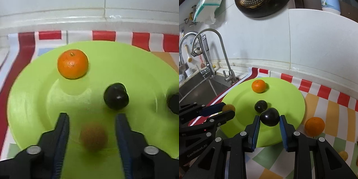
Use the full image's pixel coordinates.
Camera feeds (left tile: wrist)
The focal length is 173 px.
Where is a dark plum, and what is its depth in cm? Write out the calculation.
Pixel: (116, 95)
Opposite edges: (104, 101), (126, 93)
Apparent span = sqrt((126 - 104)^2 + (101 - 93)^2) = 23 px
Actual span: about 2.6 cm
Depth = focal length * actual span / apparent span = 173 * 2.6 / 23 = 19.6 cm
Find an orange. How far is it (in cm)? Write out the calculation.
Pixel: (73, 64)
Opposite edges: (57, 64), (88, 64)
Apparent span = 88 - 57 = 31 px
Actual span: about 4.1 cm
Depth = focal length * actual span / apparent span = 173 * 4.1 / 31 = 22.9 cm
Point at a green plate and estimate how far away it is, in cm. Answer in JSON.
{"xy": [32, 102], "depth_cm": 18.8}
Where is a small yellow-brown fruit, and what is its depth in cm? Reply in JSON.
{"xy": [93, 136], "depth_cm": 16.3}
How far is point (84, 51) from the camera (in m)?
0.27
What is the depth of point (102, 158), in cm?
14.4
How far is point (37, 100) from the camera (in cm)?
19.3
